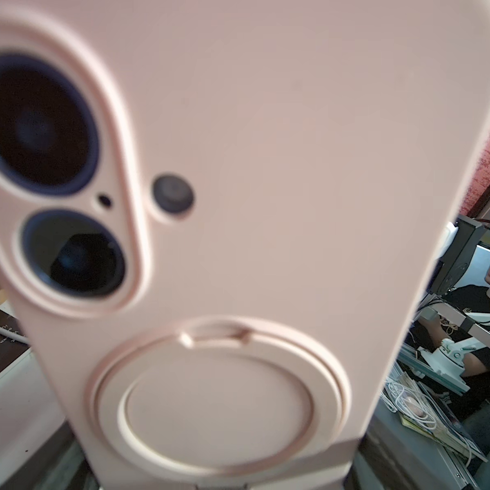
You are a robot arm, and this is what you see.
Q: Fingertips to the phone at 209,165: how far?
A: 3.2 in
